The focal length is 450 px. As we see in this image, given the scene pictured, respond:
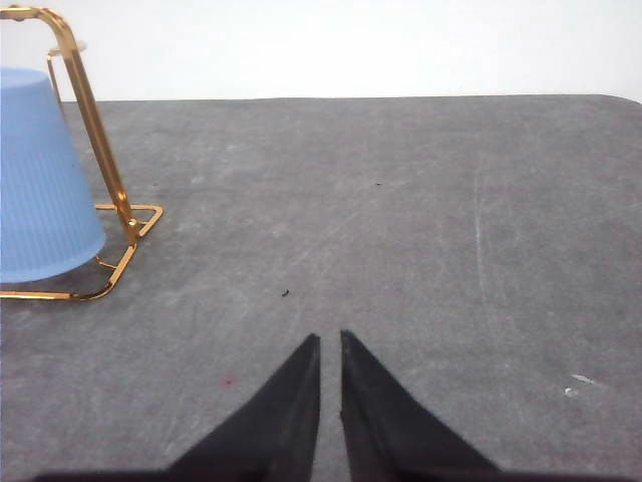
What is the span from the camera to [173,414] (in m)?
0.24

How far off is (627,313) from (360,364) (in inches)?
10.34

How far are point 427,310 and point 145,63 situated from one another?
1.919 feet

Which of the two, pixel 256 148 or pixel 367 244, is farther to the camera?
pixel 256 148

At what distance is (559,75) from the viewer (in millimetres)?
660

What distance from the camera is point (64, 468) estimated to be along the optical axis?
0.21m

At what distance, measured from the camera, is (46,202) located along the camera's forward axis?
26.3 cm

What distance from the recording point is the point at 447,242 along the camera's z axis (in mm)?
361

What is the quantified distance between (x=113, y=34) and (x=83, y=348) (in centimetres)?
53.9

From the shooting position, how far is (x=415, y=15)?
0.62 m

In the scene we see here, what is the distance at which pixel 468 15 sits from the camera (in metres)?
0.62

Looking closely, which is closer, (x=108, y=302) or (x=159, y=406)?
(x=159, y=406)

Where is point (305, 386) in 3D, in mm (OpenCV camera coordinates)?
(-5, 30, 94)

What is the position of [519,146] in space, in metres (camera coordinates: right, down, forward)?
(0.216, -0.107, 0.519)

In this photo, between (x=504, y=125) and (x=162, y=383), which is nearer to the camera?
(x=162, y=383)

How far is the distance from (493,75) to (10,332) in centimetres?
65.0

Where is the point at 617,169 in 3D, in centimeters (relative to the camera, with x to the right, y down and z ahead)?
(29.2, -7.2, 46.3)

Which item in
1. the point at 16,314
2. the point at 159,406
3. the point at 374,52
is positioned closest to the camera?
the point at 159,406

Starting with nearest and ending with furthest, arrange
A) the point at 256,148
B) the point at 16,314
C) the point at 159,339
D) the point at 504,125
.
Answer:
the point at 159,339
the point at 16,314
the point at 256,148
the point at 504,125

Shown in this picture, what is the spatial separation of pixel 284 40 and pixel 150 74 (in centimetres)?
20.8

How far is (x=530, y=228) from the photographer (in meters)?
0.38

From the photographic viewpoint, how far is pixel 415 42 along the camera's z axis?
64.2cm

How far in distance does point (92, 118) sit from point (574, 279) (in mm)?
347
